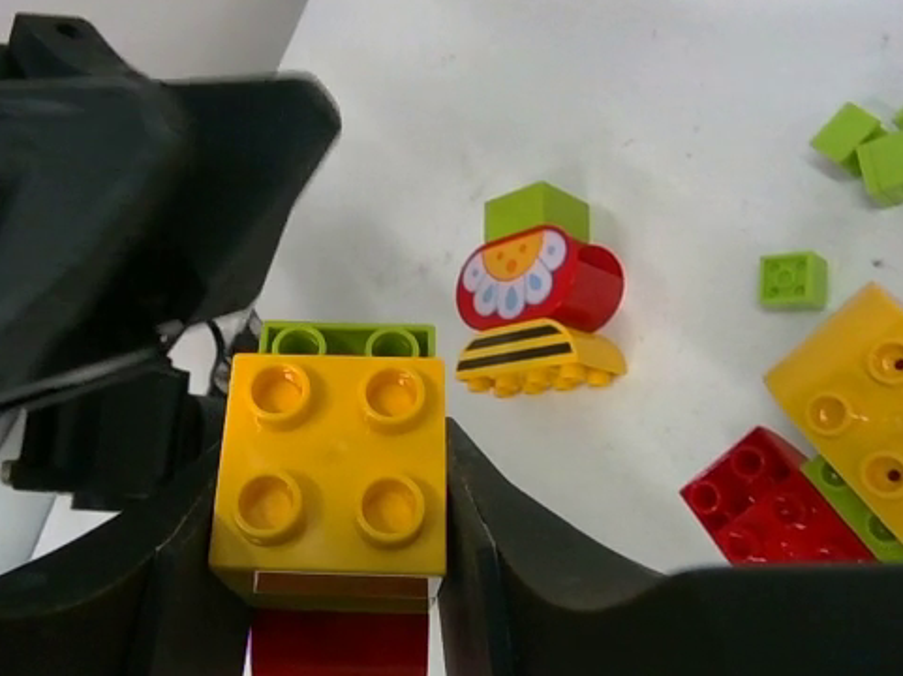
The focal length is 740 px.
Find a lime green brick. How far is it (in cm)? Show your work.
Position in the image: (793, 278)
Opposite edges: (794, 252), (794, 308)
Span in the image = 308 − 252 = 56 px
True span ≈ 1.8 cm
Depth = focal length × true span / span in the image = 740 × 1.8 / 56 = 23.8 cm
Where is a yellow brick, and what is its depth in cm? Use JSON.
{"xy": [877, 391], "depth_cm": 15.0}
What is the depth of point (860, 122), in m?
0.220
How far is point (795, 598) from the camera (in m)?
0.033
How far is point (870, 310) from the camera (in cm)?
15.6
